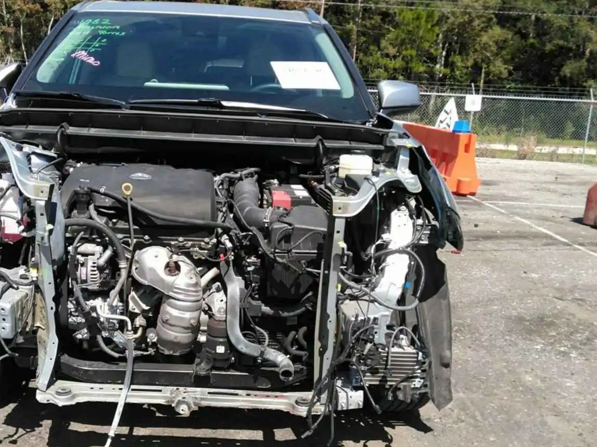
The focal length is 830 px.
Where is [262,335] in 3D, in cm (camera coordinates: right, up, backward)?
(-16, -49, -360)

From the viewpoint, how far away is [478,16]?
39022 millimetres

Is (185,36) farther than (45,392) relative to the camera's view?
Yes

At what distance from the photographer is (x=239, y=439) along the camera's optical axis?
12.9ft

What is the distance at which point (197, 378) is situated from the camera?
3.45 meters

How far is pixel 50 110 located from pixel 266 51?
1.69 metres

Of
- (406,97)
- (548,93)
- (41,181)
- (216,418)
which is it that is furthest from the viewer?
(548,93)

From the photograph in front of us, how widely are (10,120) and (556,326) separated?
4.24 m

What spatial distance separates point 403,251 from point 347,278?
259 millimetres

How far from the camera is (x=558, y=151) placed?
2310 centimetres

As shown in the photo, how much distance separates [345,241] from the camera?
3.85m

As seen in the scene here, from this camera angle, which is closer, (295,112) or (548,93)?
(295,112)

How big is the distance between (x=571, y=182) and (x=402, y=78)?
20.9m

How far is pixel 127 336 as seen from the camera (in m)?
3.47

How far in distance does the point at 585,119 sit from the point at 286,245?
73.5 feet

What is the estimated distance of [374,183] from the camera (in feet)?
11.5

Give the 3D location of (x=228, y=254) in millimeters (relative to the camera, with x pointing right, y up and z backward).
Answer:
(-299, -132, -3529)

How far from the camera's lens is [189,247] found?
11.6 ft

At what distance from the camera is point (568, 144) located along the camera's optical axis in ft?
77.7

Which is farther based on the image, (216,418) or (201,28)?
(201,28)

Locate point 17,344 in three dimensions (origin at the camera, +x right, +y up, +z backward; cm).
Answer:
(-121, -52, -349)

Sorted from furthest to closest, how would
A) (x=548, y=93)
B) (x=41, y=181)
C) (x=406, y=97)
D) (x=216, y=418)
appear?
(x=548, y=93)
(x=406, y=97)
(x=216, y=418)
(x=41, y=181)

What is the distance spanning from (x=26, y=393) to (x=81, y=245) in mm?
1230
